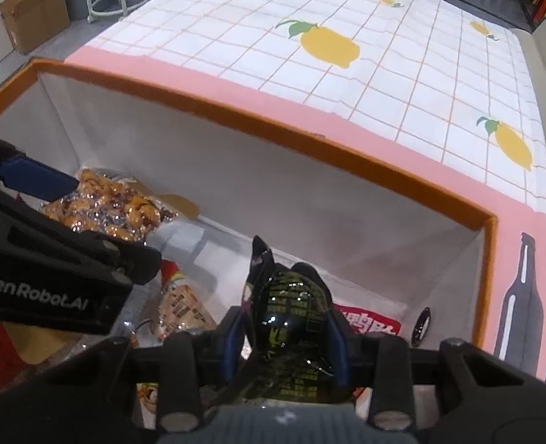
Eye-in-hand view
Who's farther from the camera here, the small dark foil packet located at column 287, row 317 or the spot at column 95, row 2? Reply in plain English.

The spot at column 95, row 2.

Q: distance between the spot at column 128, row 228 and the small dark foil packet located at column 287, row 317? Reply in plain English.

Close to 3.6 inches.

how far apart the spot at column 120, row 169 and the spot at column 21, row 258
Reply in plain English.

It comes to 7.7 inches.

